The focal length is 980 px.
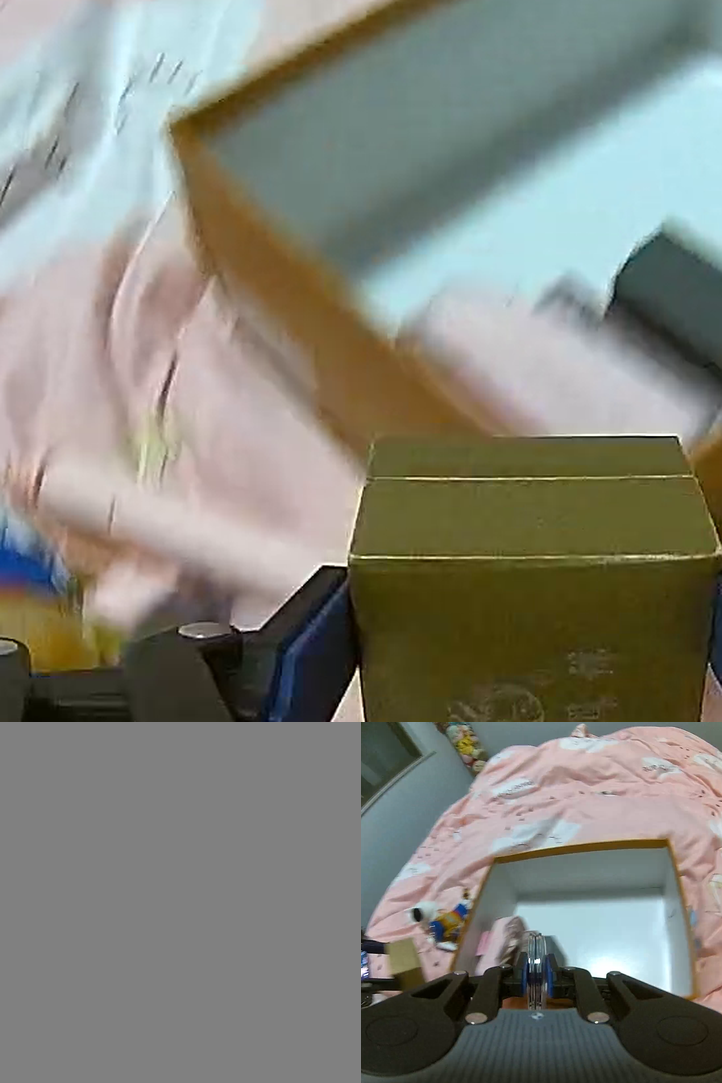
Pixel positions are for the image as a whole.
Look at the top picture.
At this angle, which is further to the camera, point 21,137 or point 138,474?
point 21,137

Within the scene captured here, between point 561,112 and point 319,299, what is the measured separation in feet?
0.772

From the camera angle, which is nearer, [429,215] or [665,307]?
[665,307]

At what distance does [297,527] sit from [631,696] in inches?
9.66

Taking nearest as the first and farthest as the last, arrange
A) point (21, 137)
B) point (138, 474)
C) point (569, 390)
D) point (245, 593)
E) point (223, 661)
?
point (223, 661), point (569, 390), point (245, 593), point (138, 474), point (21, 137)

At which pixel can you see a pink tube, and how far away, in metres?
(194, 530), 0.365 metres

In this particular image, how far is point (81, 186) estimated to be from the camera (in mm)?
511

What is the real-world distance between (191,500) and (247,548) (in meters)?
0.058

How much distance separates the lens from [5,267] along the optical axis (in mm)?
477

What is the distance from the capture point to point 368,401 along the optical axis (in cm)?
32.0

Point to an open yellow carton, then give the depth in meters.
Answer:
(272,251), 0.312 meters

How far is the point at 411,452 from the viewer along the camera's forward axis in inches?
6.27

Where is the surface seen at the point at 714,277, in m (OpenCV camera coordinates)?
(0.121, -0.029, 0.322)

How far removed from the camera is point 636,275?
32.8cm

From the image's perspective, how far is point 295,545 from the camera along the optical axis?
1.168 feet

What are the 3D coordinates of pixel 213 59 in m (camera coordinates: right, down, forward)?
(-0.086, -0.167, 0.528)

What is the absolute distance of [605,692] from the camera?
5.24 inches

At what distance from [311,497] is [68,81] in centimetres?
29.3

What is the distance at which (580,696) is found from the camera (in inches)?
5.28

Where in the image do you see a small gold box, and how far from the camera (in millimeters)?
[531, 640], 133 millimeters
